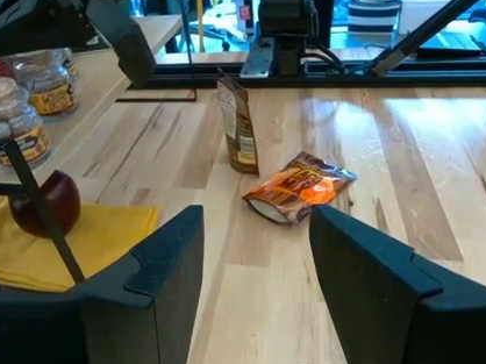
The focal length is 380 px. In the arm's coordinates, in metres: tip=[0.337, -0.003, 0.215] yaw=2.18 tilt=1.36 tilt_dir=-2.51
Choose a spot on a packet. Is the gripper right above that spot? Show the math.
Packet: at (312, 180)
Where the gripper would land: below the image
Gap right in the image ~ 0.084 m
Gap up in the image ~ 0.281 m
Image right, in the arm's axes = (cos(yaw), sin(yaw)) = (cos(2.18), sin(2.18)) = (-0.572, 0.820)
Image up, in the arm's axes = (-sin(yaw), cos(yaw)) = (-0.820, -0.572)
Move = gap right * image right + gap up * image up = 0.084 * (-0.572, 0.820) + 0.281 * (-0.820, -0.572) = (-0.278, -0.092) m
Goal = tip + move = (0.337, -0.003) + (-0.278, -0.092) = (0.059, -0.095) m
Distance to move = sqrt((-0.278)**2 + (-0.092)**2) = 0.293 m
Lined up (within 0.02 m)? 0.293 >= 0.02, so no
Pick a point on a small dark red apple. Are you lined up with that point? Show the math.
Small dark red apple: at (58, 188)
Where the gripper would land: below the image
Gap right in the image ~ -0.187 m
Gap up in the image ~ 0.230 m
Image right, in the arm's axes = (cos(yaw), sin(yaw)) = (cos(2.18), sin(2.18)) = (-0.572, 0.820)
Image up, in the arm's axes = (-sin(yaw), cos(yaw)) = (-0.820, -0.572)
Move = gap right * image right + gap up * image up = -0.187 * (-0.572, 0.820) + 0.230 * (-0.820, -0.572) = (-0.082, -0.285) m
Goal = tip + move = (0.337, -0.003) + (-0.082, -0.285) = (0.255, -0.288) m
Distance to move = sqrt((-0.082)**2 + (-0.285)**2) = 0.297 m
Lined up (within 0.02 m)? 0.297 >= 0.02, so no
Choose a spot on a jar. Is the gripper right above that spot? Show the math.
Jar: at (1, 111)
Where the gripper would land: below the image
Gap right in the image ~ -0.159 m
Gap up in the image ~ 0.151 m
Image right, in the arm's axes = (cos(yaw), sin(yaw)) = (cos(2.18), sin(2.18)) = (-0.572, 0.820)
Image up, in the arm's axes = (-sin(yaw), cos(yaw)) = (-0.820, -0.572)
Move = gap right * image right + gap up * image up = -0.159 * (-0.572, 0.820) + 0.151 * (-0.820, -0.572) = (-0.033, -0.217) m
Goal = tip + move = (0.337, -0.003) + (-0.033, -0.217) = (0.304, -0.220) m
Distance to move = sqrt((-0.033)**2 + (-0.217)**2) = 0.219 m
Lined up (within 0.02 m)? 0.219 >= 0.02, so no
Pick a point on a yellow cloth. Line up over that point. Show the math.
Yellow cloth: at (20, 256)
Where the gripper would land: below the image
Gap right in the image ~ -0.236 m
Gap up in the image ~ 0.196 m
Image right, in the arm's axes = (cos(yaw), sin(yaw)) = (cos(2.18), sin(2.18)) = (-0.572, 0.820)
Image up, in the arm's axes = (-sin(yaw), cos(yaw)) = (-0.820, -0.572)
Move = gap right * image right + gap up * image up = -0.236 * (-0.572, 0.820) + 0.196 * (-0.820, -0.572) = (-0.026, -0.306) m
Goal = tip + move = (0.337, -0.003) + (-0.026, -0.306) = (0.311, -0.309) m
Distance to move = sqrt((-0.026)**2 + (-0.306)**2) = 0.307 m
Lined up before moving (within 0.02 m)? 0.307 >= 0.02, so no
